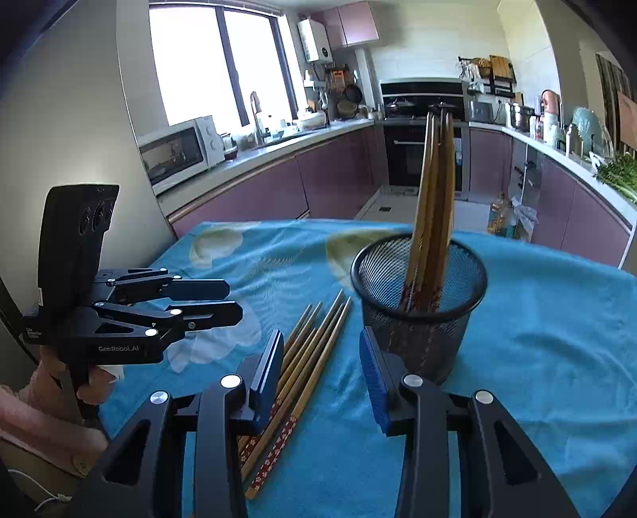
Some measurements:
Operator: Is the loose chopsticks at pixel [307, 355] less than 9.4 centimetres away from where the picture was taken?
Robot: No.
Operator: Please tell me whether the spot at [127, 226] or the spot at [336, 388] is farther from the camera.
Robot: The spot at [127, 226].
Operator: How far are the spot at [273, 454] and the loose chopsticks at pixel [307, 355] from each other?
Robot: 9.7 centimetres.
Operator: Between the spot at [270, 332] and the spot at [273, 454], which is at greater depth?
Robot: The spot at [270, 332].
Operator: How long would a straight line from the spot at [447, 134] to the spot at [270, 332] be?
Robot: 25.1 centimetres.
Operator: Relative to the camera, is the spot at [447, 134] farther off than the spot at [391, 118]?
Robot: No.
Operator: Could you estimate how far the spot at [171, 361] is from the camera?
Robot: 23.7 centimetres.
